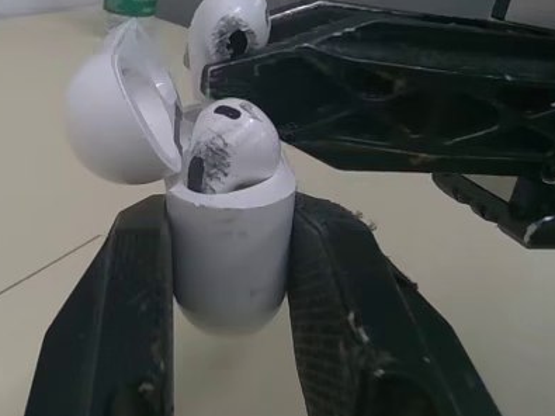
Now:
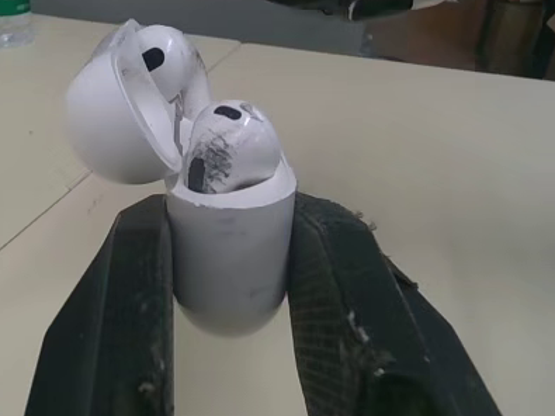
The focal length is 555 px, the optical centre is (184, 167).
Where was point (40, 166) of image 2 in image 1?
hidden
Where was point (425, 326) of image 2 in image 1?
on the gripper
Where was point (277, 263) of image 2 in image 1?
on the gripper
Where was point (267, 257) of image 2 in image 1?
on the gripper
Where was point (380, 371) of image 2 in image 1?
on the gripper
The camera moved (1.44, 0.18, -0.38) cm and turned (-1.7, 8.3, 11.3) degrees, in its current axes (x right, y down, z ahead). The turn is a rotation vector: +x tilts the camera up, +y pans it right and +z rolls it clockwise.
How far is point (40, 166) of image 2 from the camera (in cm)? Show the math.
Match in image 1: hidden, so can't triangulate
Depth ≈ 38.2 cm
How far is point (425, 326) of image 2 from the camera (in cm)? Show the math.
Match in image 1: it moves with the camera, so can't triangulate
Depth ≈ 6.4 cm
